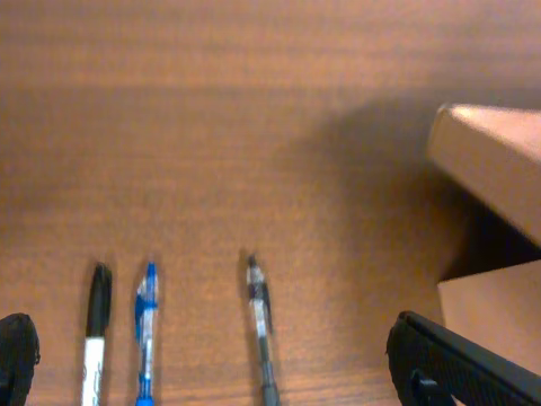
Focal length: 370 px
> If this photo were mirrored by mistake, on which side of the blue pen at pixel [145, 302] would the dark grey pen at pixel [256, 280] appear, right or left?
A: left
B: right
A
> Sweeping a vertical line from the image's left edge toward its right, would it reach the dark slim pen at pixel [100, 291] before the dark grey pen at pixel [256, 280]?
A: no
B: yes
B
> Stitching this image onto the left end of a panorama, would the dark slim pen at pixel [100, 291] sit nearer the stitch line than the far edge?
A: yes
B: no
B
